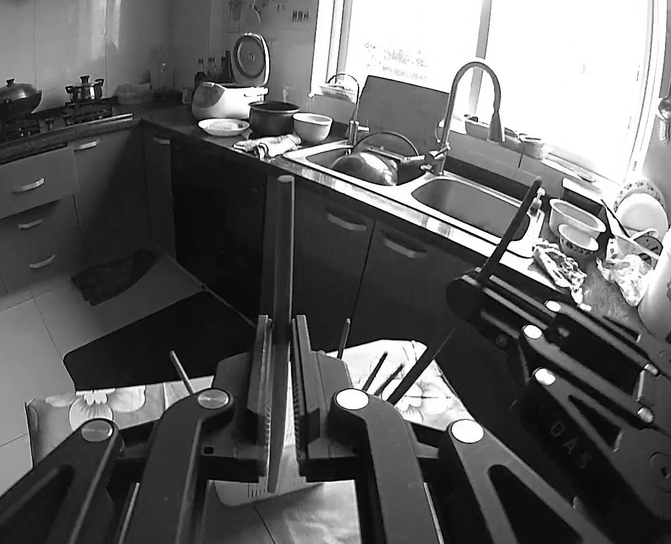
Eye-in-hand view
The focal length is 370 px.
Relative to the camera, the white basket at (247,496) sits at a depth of thirty-five centimetres.
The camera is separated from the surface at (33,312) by one hundred thirty-four centimetres.
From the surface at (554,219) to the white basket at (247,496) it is one hundred one centimetres.
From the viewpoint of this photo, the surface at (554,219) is ninety-three centimetres away.
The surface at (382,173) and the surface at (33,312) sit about one hundred seventy centimetres from each other.
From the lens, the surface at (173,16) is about one hundred seventy-three centimetres away.
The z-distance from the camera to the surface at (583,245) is eighty centimetres.
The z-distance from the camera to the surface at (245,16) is one hundred fifty-six centimetres.
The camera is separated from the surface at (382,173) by one hundred eighteen centimetres.
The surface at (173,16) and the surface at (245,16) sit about sixty-two centimetres from each other.
